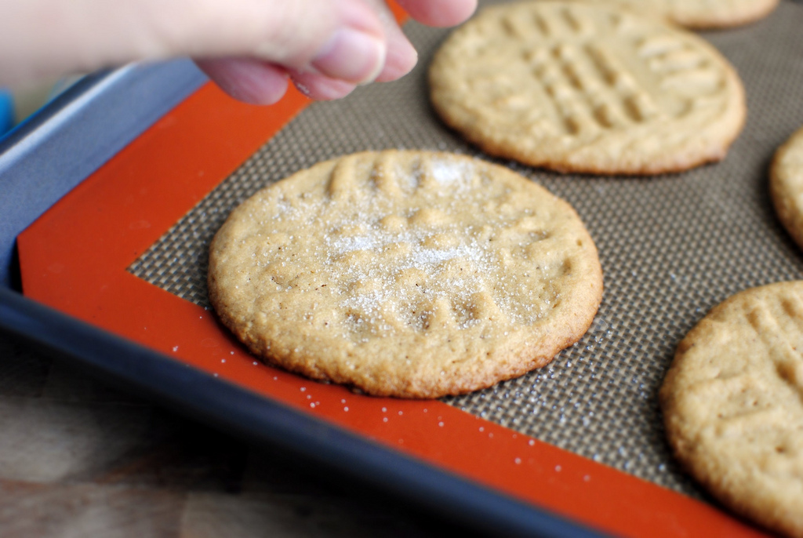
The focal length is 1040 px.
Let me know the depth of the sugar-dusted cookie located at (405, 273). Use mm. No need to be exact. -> Approximately 208 mm
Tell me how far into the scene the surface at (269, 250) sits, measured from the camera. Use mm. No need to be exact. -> Approximately 214 mm
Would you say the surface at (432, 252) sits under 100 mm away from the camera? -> No
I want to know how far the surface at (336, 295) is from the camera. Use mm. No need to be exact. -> Approximately 204 mm
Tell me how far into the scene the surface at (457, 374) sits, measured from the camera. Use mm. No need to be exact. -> Approximately 194 mm
